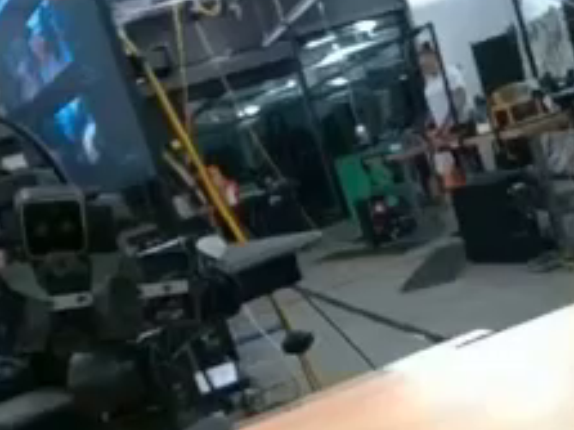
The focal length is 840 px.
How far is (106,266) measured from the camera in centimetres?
60.8

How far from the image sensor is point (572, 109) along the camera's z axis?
15.869ft

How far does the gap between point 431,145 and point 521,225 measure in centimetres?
76.3

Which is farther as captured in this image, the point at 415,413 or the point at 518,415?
the point at 415,413

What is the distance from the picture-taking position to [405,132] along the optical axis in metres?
5.315

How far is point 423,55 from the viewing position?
528.0cm

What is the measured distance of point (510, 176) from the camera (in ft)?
16.659

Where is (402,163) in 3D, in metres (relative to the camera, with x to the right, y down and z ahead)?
(0.748, -0.318, 5.331)

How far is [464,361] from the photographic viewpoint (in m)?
0.429

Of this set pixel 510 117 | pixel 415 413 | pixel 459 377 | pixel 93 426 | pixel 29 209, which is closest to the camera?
pixel 415 413

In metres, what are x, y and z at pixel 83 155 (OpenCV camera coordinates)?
(-0.299, -0.084, 1.286)

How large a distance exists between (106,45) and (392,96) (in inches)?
169.58

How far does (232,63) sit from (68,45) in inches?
158.32

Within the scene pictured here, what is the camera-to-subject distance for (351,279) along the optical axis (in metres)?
5.565

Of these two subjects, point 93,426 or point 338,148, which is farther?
point 338,148

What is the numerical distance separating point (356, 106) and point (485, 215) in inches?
41.56

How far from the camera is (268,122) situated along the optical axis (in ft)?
17.216

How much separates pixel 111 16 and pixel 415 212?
437.2 cm

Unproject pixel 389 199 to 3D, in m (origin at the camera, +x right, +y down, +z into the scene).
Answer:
(0.667, -0.090, 5.322)

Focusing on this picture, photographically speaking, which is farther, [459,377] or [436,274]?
[436,274]

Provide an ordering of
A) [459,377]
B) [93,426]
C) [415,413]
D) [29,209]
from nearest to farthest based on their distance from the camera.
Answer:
[415,413] → [459,377] → [29,209] → [93,426]

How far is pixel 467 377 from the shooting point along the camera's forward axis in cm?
40.3

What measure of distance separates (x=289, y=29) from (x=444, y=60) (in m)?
0.974
